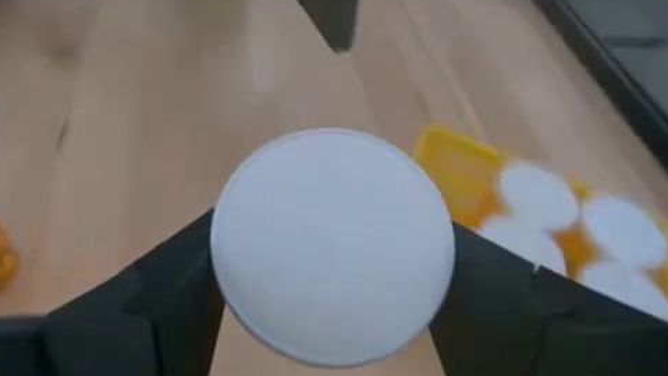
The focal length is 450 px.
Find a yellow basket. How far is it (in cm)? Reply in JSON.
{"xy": [461, 163], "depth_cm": 29.2}
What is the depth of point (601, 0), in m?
2.409
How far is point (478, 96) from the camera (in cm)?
40.2
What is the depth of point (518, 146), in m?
0.370
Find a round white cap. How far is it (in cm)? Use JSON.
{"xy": [622, 229], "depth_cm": 24.4}
